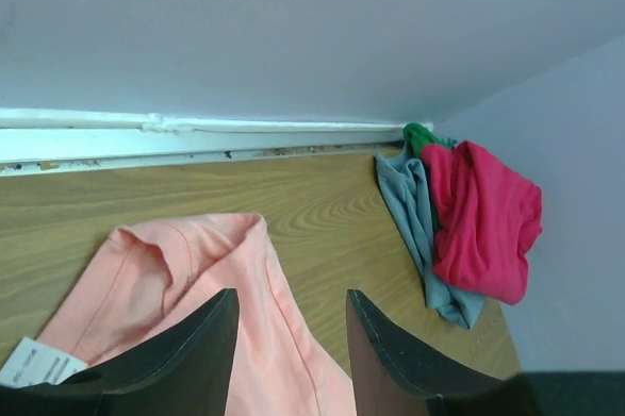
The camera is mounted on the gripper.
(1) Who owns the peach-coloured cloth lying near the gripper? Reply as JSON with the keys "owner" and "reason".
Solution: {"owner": null, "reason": "The photo can't show who owns the cloth, so I can't tell."}
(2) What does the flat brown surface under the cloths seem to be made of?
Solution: Wood, or a wood-look material
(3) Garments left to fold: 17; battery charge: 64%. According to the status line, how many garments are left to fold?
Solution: There are 17 garments left to fold.
(4) What's the sideways correction so the jaws line up with the white label at <37, 363>? (in centimeters) No need to be exact.
Solution: left 12 centimetres
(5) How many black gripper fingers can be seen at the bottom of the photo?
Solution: Two fingers
